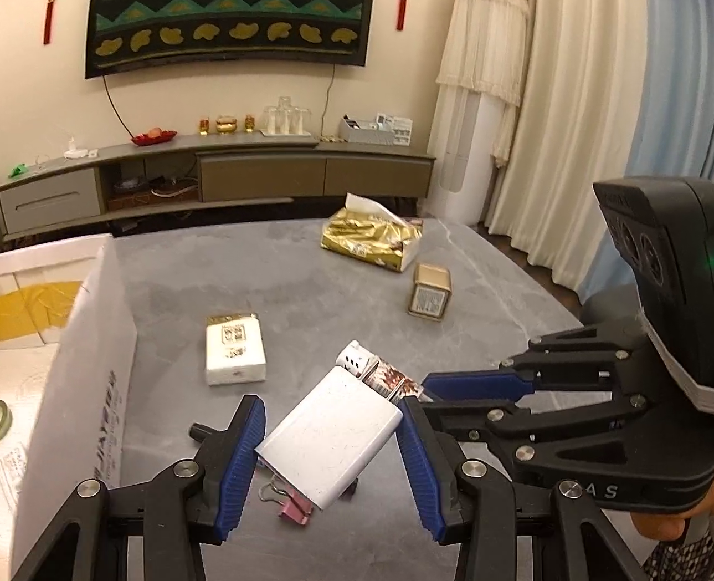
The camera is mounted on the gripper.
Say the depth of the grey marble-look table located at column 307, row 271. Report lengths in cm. 46.3 cm
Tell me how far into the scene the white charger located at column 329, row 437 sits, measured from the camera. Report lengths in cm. 9.8 cm
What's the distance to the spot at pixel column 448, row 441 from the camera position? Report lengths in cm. 9.2 cm
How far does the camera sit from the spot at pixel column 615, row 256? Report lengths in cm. 122.2 cm
